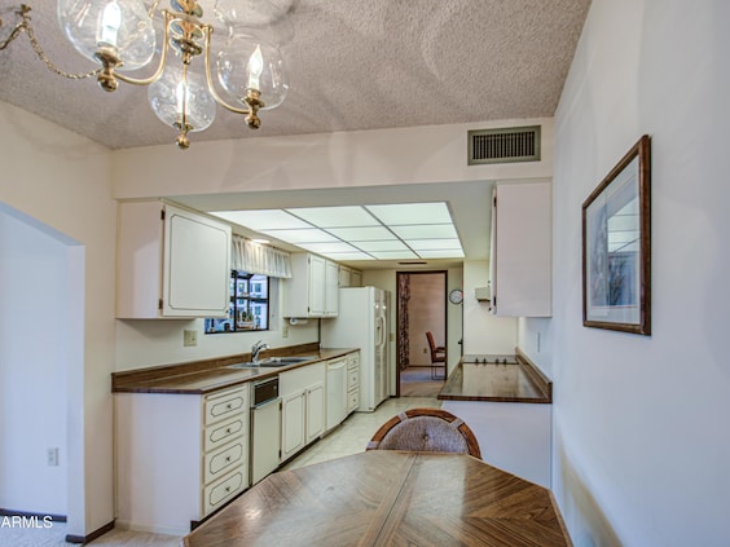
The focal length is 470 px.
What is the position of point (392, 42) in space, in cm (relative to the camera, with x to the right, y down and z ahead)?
(11, -88, 177)

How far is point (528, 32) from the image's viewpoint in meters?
1.69

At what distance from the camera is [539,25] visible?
1644 millimetres

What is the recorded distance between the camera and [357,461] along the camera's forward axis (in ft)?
5.67

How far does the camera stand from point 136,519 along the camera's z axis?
2943 millimetres

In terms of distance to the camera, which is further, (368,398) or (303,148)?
(368,398)

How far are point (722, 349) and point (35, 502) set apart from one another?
3.84 meters

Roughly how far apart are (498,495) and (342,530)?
1.67 ft

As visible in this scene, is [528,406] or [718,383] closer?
[718,383]

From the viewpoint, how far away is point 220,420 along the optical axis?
10.1 ft

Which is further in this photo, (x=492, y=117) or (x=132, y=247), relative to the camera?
(x=132, y=247)

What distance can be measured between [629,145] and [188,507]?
118 inches

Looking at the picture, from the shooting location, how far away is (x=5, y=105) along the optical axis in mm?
2413

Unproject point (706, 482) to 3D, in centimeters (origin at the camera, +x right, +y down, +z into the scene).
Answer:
(54, 33, 73)

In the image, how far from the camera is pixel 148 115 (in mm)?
2519

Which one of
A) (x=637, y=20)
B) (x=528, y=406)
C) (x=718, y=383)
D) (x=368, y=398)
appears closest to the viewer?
(x=718, y=383)

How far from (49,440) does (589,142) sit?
355 cm

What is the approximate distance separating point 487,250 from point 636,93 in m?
4.10

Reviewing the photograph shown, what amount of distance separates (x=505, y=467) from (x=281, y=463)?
2179 mm

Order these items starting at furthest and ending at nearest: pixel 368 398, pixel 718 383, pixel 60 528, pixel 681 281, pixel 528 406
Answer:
pixel 368 398
pixel 60 528
pixel 528 406
pixel 681 281
pixel 718 383

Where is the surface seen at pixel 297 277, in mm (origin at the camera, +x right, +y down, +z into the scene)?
(-785, 44, 5433)

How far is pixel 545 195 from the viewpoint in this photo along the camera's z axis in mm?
2504

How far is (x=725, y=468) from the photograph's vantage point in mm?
669
